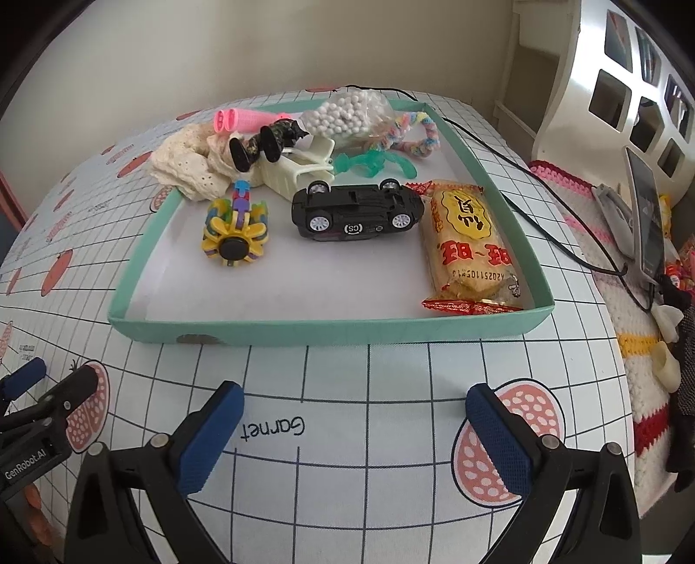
| the black toy car at pixel (x=356, y=213) z distance from camera | 138 millimetres. |
| the point at (x=319, y=530) distance to camera | 82 millimetres. |
| closer: the point at (x=163, y=115) or the colourful block toy at pixel (x=237, y=230) | The colourful block toy at pixel (x=237, y=230). |
| depth reading for the shallow teal tray at pixel (x=330, y=334) | 114 millimetres. |
| the pink tube at pixel (x=243, y=119) depth (from camera) | 168 millimetres. |
